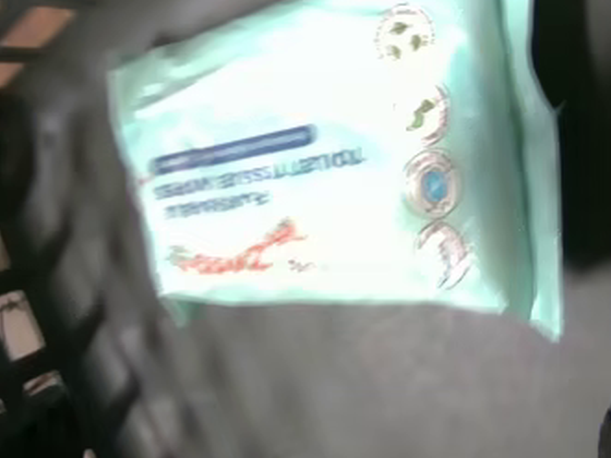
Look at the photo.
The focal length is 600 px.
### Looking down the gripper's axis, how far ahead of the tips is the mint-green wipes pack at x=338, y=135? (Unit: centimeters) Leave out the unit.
5.5

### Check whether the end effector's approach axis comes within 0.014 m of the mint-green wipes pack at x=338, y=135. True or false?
False.

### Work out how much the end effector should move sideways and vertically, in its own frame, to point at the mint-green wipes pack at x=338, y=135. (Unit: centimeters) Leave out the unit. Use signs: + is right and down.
[0.1, -2.9]

